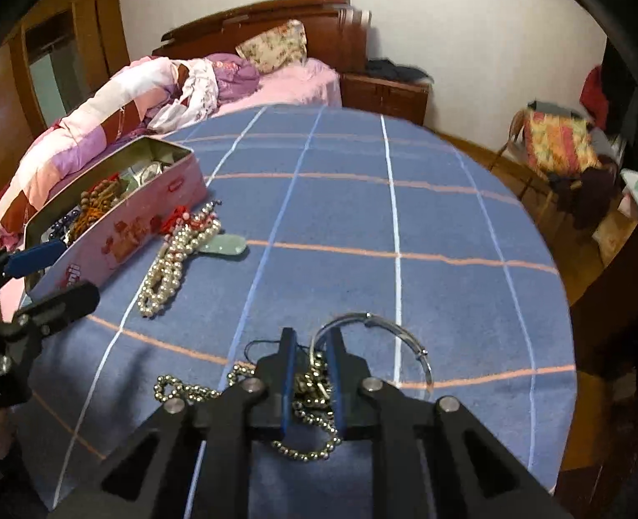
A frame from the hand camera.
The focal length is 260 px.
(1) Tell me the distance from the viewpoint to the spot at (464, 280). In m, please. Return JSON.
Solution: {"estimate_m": 0.158}
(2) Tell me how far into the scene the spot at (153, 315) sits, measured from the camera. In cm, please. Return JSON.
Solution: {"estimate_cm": 14.3}
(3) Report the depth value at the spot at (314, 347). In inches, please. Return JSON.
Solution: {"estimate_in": 5.2}
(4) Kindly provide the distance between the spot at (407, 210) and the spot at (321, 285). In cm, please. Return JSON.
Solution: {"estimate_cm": 10.4}
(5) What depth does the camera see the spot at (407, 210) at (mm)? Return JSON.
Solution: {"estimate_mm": 204}
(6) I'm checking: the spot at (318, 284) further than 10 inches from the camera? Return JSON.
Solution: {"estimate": false}
